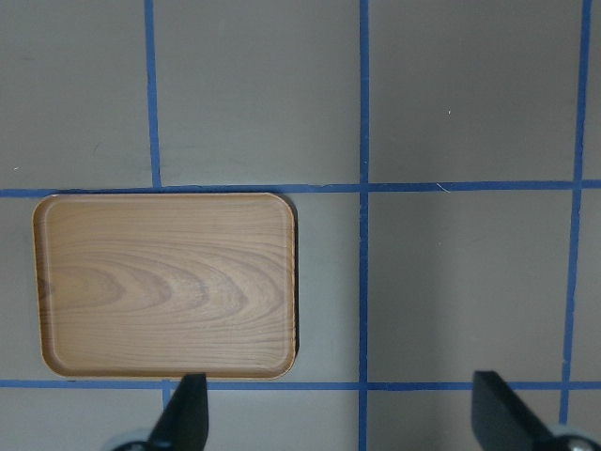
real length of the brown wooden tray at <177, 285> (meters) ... 0.313
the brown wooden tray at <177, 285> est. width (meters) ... 0.223
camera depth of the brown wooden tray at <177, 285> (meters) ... 0.526
